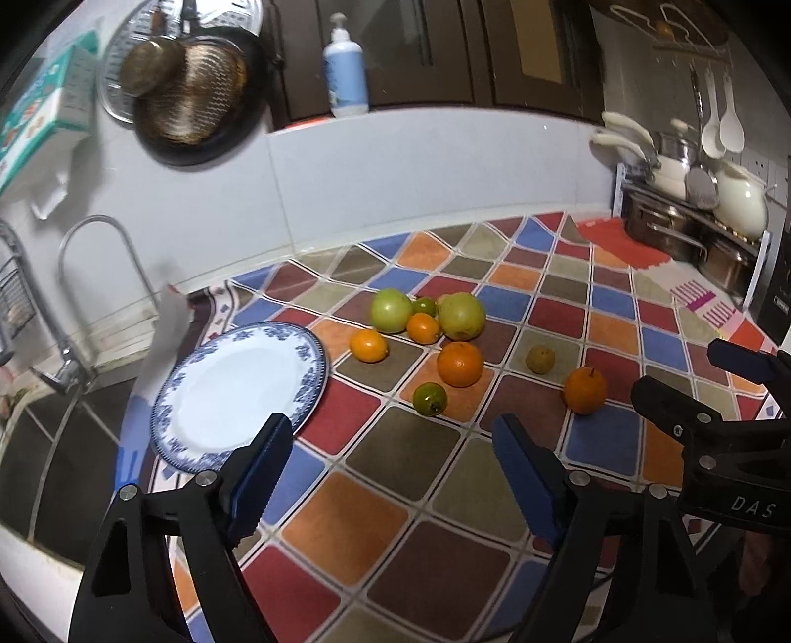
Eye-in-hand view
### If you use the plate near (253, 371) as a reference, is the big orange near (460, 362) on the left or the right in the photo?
right

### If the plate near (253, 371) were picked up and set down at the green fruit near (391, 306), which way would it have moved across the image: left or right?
right

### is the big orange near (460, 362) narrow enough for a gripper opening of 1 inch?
no

